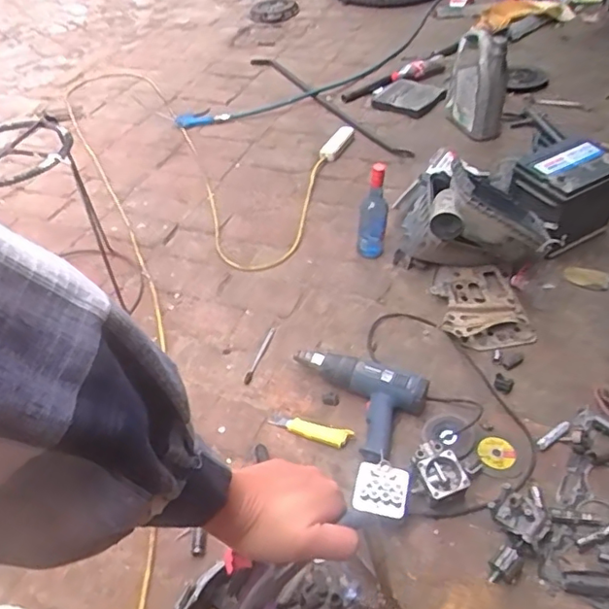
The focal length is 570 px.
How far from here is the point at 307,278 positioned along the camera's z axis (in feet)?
4.762

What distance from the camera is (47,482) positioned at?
0.277 m

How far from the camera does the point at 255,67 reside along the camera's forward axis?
7.423 ft

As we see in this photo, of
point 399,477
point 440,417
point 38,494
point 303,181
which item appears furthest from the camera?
point 303,181

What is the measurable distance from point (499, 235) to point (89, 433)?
114.8 centimetres

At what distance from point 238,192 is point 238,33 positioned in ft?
3.561

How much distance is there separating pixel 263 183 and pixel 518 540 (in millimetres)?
1233

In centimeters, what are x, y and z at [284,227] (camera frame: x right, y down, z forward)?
(-5.8, -21.8, 162.6)

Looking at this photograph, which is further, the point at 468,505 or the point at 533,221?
the point at 533,221

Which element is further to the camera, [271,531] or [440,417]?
[440,417]

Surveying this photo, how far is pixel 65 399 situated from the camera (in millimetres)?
253

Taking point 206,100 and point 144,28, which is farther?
point 144,28

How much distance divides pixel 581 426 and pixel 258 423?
0.620 meters

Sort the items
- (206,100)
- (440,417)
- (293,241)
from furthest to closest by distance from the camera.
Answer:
(206,100), (293,241), (440,417)

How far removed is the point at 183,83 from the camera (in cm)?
216.2

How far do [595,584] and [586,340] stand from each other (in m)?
0.559

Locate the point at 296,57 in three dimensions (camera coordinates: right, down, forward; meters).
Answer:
(-0.034, -1.086, 2.520)

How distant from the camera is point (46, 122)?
1.181 metres

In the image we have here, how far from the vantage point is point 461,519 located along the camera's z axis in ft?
3.167

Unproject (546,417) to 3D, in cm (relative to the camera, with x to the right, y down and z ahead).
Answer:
(47.2, 22.0, 111.3)

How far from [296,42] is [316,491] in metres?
2.426

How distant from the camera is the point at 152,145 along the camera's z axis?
1.877 meters

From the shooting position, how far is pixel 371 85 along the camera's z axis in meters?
2.334
